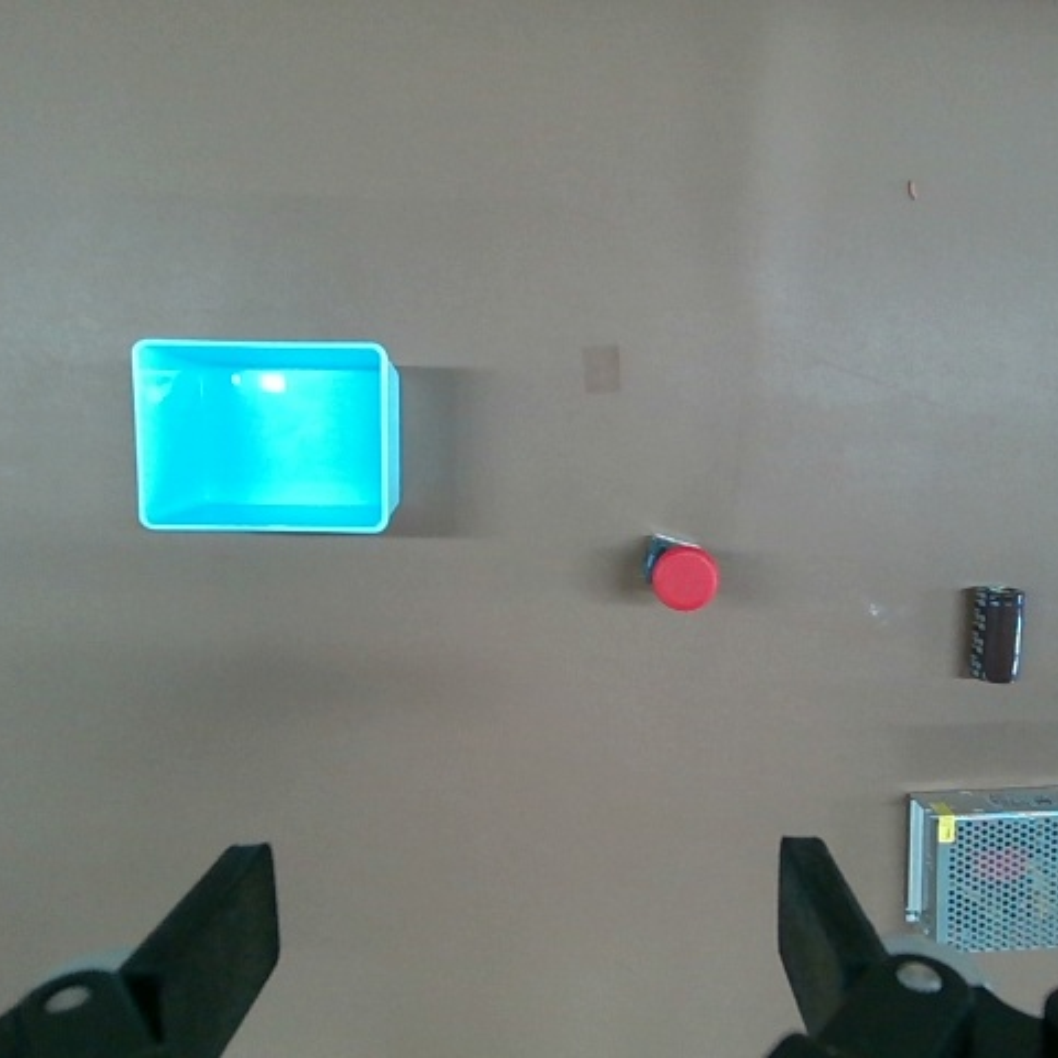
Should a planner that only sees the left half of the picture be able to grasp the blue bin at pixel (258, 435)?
yes
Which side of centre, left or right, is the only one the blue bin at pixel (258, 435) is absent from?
right
